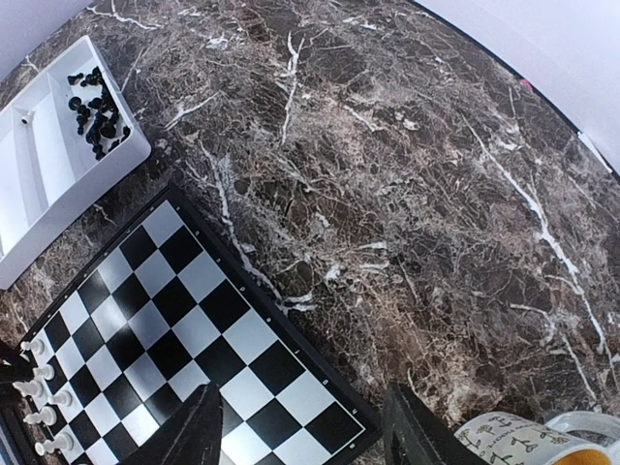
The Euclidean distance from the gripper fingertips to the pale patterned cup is 16.3 cm.
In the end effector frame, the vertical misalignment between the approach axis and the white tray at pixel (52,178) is 0.7 cm up.
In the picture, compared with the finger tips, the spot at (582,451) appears lower.
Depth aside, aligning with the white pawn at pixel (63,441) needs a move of 22.4 cm to the left and 18.2 cm down.
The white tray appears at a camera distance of 32.8 cm.
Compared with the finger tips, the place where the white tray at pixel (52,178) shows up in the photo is higher.
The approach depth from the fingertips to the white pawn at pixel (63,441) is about 4.6 cm.
